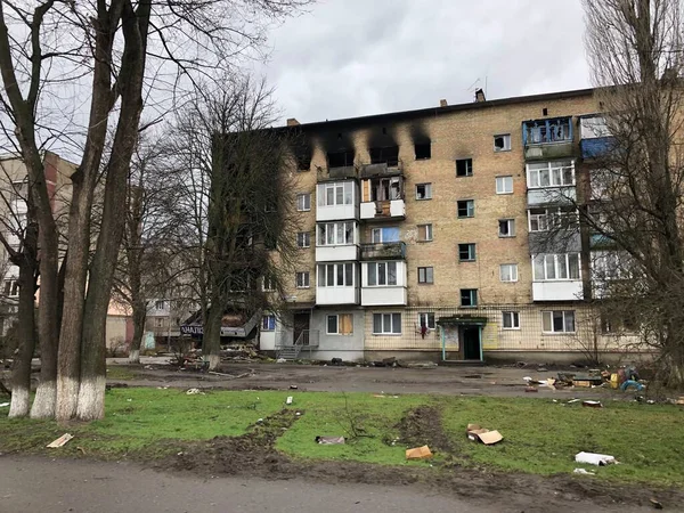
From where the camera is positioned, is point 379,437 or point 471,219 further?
point 471,219

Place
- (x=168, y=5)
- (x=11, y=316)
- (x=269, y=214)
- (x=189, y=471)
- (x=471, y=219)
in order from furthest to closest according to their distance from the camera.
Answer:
(x=471, y=219), (x=269, y=214), (x=11, y=316), (x=168, y=5), (x=189, y=471)

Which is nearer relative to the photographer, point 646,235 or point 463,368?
point 646,235

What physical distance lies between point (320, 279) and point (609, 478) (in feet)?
105

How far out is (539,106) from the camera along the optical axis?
3541 centimetres

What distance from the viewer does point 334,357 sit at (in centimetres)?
3756

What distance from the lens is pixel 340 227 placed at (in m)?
38.0

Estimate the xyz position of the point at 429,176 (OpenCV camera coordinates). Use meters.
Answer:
(6.37, -5.87, 37.53)

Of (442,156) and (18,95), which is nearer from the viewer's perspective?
(18,95)

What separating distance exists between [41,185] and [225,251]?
51.6 feet

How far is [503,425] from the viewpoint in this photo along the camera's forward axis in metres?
9.91

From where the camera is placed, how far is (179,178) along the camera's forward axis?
2483 centimetres

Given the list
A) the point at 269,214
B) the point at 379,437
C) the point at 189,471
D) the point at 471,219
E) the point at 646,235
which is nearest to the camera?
the point at 189,471

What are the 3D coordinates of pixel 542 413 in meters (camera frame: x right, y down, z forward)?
(4.54, 3.55, 11.65)

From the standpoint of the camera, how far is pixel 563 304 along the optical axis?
33.5 meters

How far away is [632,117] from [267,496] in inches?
668

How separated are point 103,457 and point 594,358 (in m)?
31.0

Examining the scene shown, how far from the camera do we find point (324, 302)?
37250 millimetres

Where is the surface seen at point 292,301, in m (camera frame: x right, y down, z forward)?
(-3.74, 3.40, 38.75)

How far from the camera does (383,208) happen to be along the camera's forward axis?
37.8 metres

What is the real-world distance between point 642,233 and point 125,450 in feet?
52.0

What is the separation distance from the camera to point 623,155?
16.6 metres

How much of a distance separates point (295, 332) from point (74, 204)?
29846 mm
